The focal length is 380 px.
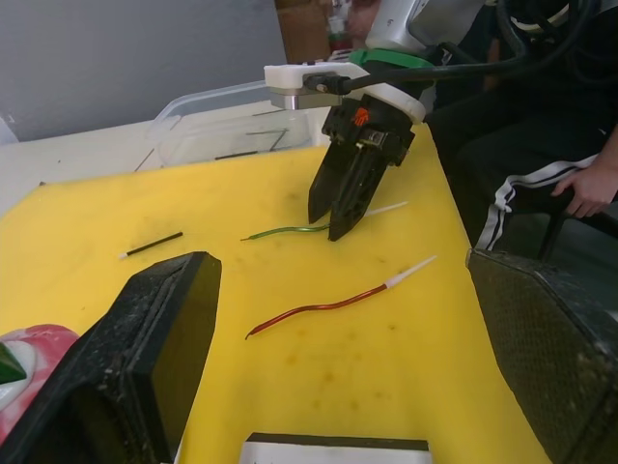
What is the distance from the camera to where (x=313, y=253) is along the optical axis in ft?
0.93

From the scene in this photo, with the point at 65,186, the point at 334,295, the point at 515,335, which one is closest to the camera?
the point at 515,335

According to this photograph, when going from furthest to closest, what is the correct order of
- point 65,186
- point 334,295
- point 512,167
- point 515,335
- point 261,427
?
point 512,167, point 65,186, point 334,295, point 261,427, point 515,335

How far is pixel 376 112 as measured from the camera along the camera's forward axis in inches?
10.21

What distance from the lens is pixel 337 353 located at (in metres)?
0.21

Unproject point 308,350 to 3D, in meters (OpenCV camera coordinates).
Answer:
(0.002, 0.068, 0.219)

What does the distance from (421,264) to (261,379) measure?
0.12 meters

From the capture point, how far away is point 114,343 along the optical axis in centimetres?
6.1

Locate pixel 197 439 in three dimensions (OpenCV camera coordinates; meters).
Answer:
(-0.054, 0.104, 0.189)

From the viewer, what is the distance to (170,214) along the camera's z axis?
369 millimetres

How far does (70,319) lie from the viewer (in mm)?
278

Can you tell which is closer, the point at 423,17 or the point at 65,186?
the point at 423,17

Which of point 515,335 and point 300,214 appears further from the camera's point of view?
point 300,214

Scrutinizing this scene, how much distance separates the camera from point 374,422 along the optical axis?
0.18 metres

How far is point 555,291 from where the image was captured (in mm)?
69

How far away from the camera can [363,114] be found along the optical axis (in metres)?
0.26

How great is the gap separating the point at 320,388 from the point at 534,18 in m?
0.32

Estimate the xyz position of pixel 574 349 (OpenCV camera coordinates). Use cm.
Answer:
(4.5, 1.9, 6.2)

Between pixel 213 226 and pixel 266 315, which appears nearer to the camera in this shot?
pixel 266 315

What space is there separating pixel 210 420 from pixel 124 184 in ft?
1.10

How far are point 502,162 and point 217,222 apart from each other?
858 millimetres

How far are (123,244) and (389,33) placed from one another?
0.28m

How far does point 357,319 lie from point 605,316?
6.75 inches
